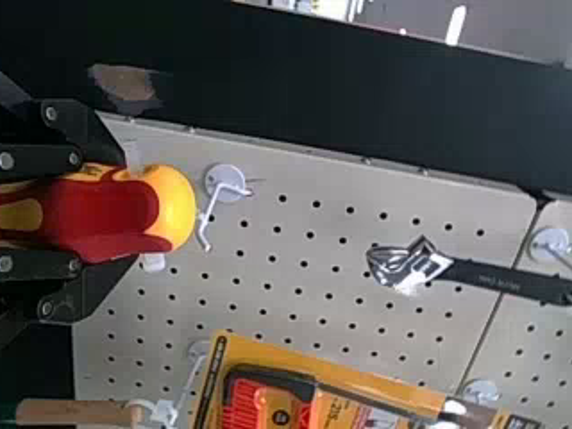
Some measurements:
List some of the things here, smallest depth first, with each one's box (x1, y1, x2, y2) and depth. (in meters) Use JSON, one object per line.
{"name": "yellow packaged tool", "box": [193, 332, 543, 429], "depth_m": 0.303}
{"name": "white pegboard hook", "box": [127, 340, 209, 429], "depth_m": 0.313}
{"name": "white pegboard hook", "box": [197, 164, 252, 252], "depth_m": 0.316}
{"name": "white pegboard hook", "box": [463, 379, 500, 406], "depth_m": 0.394}

